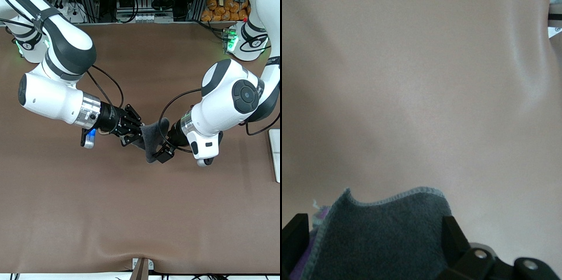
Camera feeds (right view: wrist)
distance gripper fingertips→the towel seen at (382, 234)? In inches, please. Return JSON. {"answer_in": 0.3}
